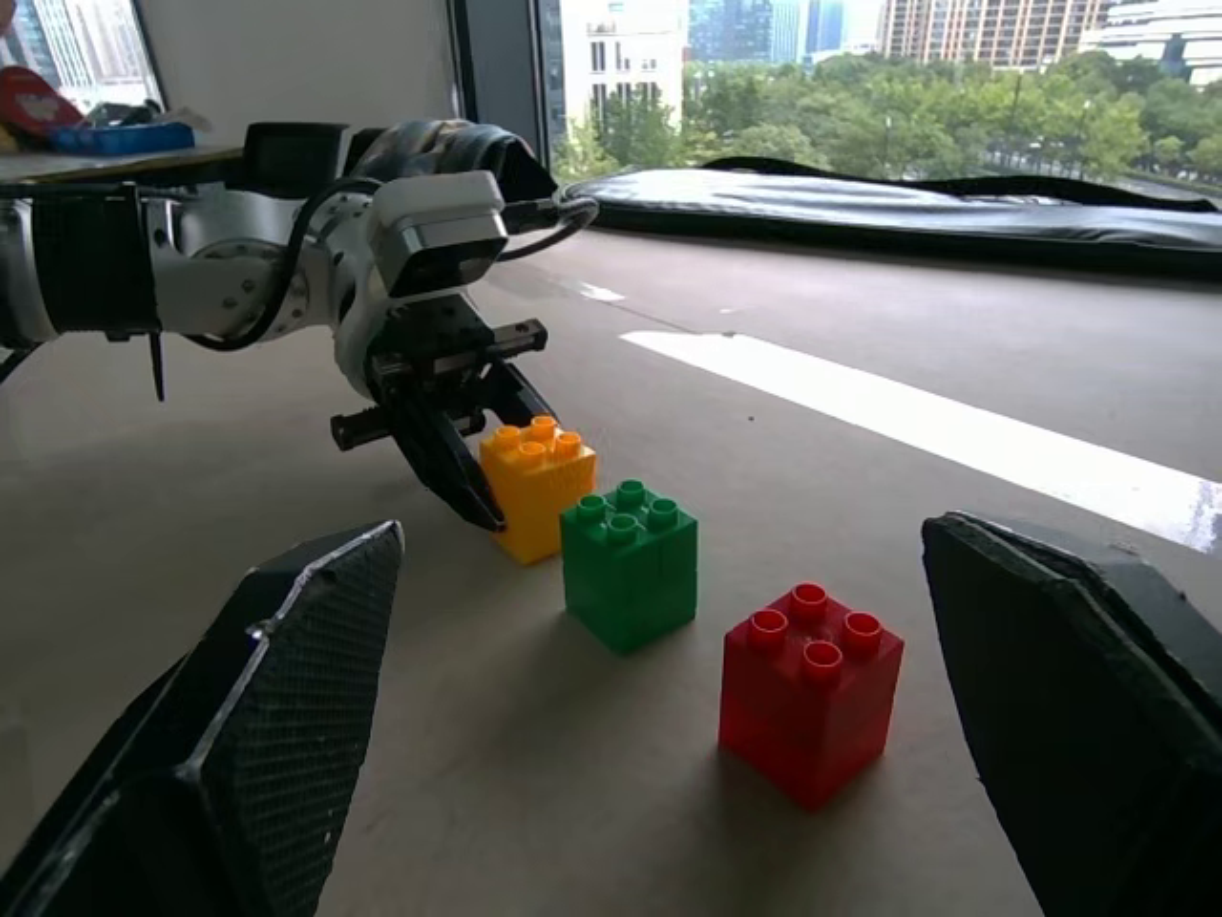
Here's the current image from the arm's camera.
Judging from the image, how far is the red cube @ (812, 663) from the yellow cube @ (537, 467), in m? 0.127
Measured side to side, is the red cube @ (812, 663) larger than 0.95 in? yes
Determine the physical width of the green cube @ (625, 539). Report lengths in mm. 42
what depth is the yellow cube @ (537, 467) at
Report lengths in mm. 264
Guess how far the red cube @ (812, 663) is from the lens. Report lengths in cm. 16.5
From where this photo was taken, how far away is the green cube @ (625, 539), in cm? 22.0
